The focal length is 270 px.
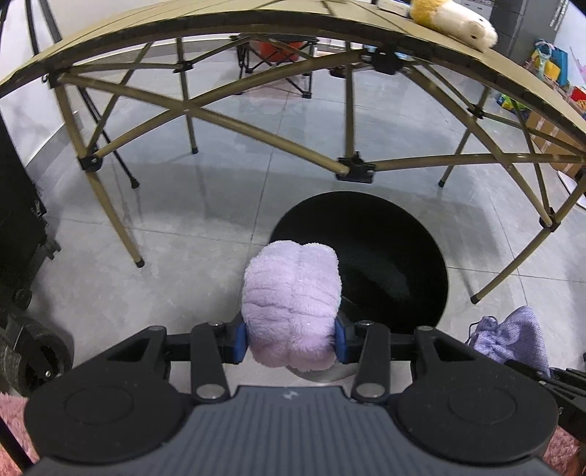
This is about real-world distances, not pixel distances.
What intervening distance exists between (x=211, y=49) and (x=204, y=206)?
62.56 inches

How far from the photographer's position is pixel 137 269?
22.05 inches

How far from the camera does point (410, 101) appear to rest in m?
1.208

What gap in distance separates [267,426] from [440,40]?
10.90 inches

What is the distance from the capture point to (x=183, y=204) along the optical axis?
0.679m

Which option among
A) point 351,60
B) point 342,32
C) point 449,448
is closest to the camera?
point 449,448

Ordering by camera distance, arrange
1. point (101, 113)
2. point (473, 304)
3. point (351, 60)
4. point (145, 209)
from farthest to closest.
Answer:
1. point (101, 113)
2. point (145, 209)
3. point (473, 304)
4. point (351, 60)

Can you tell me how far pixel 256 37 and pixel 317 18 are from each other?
0.487 meters

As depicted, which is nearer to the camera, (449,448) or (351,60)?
(449,448)

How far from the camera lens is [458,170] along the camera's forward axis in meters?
0.886

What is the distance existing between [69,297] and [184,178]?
1.517ft

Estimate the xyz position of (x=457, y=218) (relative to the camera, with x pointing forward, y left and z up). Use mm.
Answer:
(734, -511, 84)

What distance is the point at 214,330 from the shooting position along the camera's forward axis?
10.0cm

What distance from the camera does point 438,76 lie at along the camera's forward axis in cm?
50.5

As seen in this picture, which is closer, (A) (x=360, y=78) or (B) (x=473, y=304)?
(B) (x=473, y=304)

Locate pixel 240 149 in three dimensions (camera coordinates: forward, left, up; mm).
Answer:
(823, 164, 304)

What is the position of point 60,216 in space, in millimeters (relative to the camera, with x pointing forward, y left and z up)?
(627, 729, 90)

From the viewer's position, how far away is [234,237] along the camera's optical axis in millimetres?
631

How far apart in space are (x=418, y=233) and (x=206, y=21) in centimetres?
33.4

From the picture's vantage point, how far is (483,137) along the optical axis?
240mm

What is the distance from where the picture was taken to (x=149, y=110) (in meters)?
0.976

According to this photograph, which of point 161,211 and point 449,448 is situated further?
point 161,211

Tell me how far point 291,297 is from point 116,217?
18.17 inches
